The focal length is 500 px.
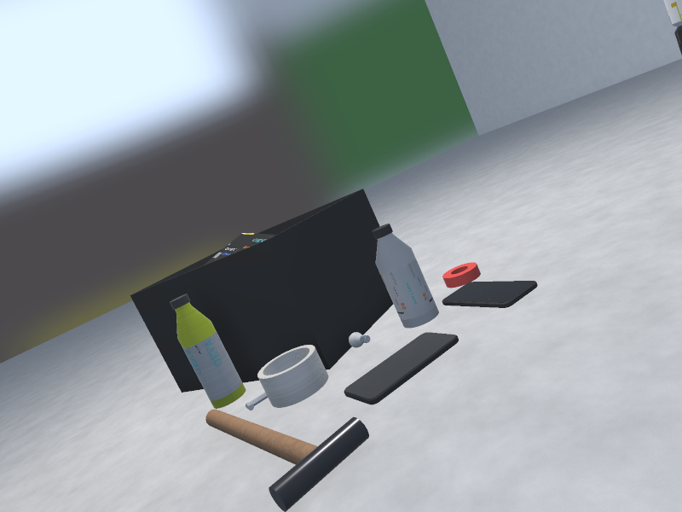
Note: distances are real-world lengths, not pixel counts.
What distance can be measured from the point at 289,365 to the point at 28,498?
1.570ft

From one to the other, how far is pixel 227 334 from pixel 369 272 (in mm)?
275

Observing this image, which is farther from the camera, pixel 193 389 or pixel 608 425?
pixel 193 389

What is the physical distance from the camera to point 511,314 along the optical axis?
2.210ft

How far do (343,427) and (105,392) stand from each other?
41.15 inches

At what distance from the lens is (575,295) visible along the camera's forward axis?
643 mm

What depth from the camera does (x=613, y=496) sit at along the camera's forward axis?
0.329 metres

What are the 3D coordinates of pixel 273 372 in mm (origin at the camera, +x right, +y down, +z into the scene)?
(-103, 177, 769)

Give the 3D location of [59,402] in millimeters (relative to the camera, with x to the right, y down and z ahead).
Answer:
(-836, 434, 1497)

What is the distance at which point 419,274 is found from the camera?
2.567ft

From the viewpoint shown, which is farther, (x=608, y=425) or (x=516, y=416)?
(x=516, y=416)

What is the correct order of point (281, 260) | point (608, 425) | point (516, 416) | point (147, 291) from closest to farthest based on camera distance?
point (608, 425)
point (516, 416)
point (281, 260)
point (147, 291)

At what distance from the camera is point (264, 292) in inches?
31.02

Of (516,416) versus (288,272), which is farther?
(288,272)

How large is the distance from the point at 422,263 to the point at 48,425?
1.013 m

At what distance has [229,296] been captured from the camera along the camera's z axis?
0.834 m

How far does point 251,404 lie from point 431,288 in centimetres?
39.7

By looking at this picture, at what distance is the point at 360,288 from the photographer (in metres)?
0.890

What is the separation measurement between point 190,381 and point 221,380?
19.7 centimetres

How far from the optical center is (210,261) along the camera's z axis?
101.9 cm

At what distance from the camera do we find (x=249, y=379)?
2.911 feet

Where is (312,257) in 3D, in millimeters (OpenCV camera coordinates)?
(-46, 2, 811)

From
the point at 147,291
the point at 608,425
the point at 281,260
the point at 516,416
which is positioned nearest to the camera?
the point at 608,425
